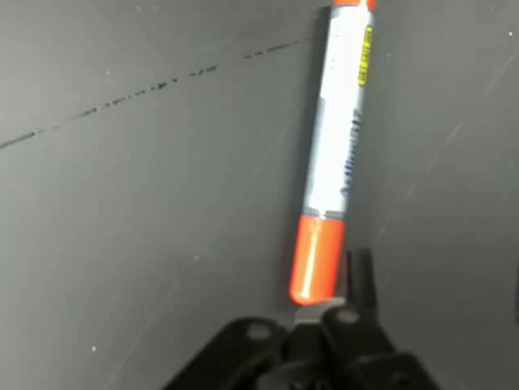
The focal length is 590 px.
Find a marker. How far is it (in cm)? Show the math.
Location: (332, 145)
Edges: (309, 145), (353, 152)
Apparent size = sqrt((353 - 309)^2 + (152 - 145)^2) = 45 px
Real size: about 1.8 cm
Distance from the camera = focal length * real size / apparent size = 590 * 1.8 / 45 = 23.6 cm
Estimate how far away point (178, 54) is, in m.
0.24
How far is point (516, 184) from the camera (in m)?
0.29
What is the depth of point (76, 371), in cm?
23.1
